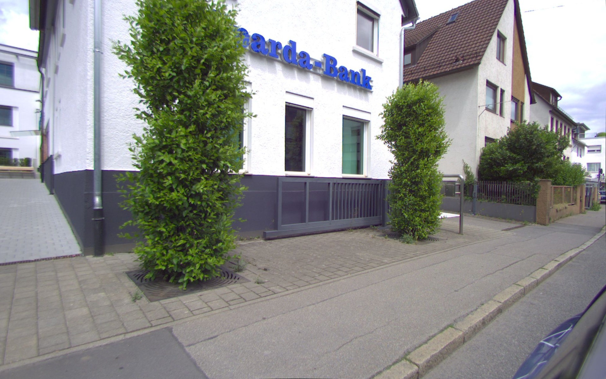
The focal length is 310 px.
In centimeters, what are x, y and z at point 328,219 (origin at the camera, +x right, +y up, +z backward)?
(77, -83, -813)

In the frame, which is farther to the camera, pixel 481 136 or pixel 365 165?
pixel 481 136

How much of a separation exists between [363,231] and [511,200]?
9283mm

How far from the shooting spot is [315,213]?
822cm

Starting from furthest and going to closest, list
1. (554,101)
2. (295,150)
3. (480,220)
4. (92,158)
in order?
(554,101) > (480,220) > (295,150) > (92,158)

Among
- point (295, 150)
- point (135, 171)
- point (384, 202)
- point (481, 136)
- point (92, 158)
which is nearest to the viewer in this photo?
point (135, 171)

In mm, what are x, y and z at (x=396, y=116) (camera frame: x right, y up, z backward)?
(2457, 1682, -7897)

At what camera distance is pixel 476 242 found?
24.4 feet

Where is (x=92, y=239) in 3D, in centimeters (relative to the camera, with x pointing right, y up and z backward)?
(-330, -82, -502)

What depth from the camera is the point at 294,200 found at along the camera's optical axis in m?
7.76

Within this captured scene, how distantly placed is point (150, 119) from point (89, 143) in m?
2.18

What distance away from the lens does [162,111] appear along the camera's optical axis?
3773 millimetres

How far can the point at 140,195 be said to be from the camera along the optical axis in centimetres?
375

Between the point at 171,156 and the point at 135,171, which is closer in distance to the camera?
the point at 171,156

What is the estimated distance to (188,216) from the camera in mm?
3869

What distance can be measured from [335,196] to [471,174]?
10203 millimetres

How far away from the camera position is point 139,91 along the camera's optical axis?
4020 millimetres

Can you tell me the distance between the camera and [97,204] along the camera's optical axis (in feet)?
16.1

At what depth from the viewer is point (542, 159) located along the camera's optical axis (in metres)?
13.4

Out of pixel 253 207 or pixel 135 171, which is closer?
pixel 135 171

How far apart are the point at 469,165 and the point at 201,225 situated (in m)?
15.3

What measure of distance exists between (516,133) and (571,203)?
527cm

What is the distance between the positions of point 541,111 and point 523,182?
16.9 m
